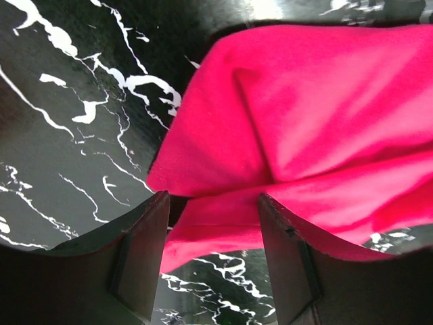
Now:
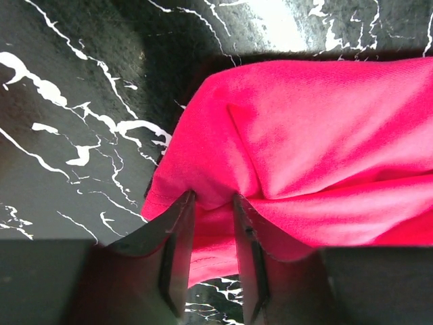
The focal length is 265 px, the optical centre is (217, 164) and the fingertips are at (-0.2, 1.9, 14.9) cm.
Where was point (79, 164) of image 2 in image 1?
[85, 121]
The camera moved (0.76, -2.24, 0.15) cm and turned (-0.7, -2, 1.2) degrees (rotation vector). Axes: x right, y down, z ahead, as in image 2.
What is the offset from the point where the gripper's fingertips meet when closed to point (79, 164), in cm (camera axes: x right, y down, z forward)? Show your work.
Match in image 1: (85, 121)
Lens distortion: small
With the camera's turn undone = (85, 121) rotated by (0.7, 2, -1.2) degrees = (95, 121)
Disparity in y = 121 - 164 = -43 px
Pixels from centre = 121 - 164 = -43 px
Depth = (focal length · move down - pixels from centre · move ahead) / disparity = (265 · (-2.24) - (-43) · 0.15) / (-43) = (-593.6 - (-6.45)) / (-43) = -587.15 / (-43) = 13.7 cm
Right of the camera = (x - centre x) · depth / focal length = (79 - 217) · 13.7 / 265 = -7.1 cm
Down from the camera = (y - centre y) · depth / focal length = (164 - 164) · 13.7 / 265 = 0.0 cm
Offset = (right, down, depth) - fingertips = (-7.1, 0.0, 13.7) - (-0.2, 1.9, 14.9) = (-6.9, -1.9, -1.2) cm
Is that point where the fingertips would close? no
